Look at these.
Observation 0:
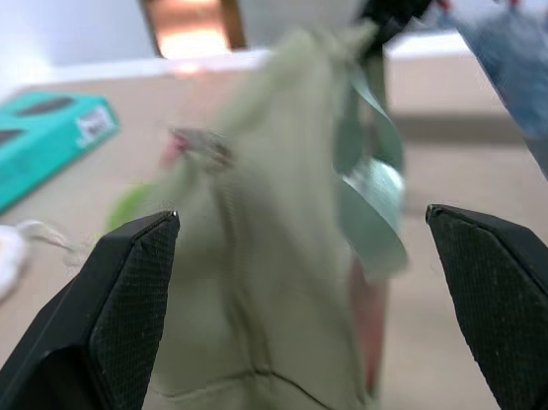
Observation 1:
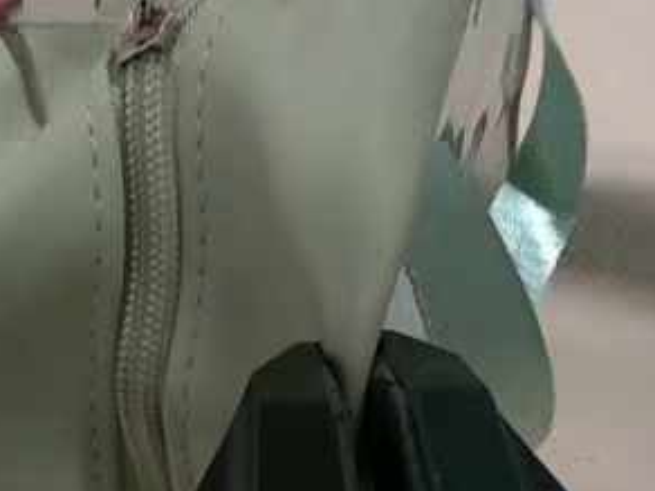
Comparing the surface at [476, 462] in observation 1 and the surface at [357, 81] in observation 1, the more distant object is the surface at [357, 81] in observation 1.
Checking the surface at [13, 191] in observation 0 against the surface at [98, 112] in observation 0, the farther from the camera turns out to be the surface at [98, 112] in observation 0.
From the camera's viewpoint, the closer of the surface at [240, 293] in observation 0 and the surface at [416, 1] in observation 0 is the surface at [240, 293] in observation 0.
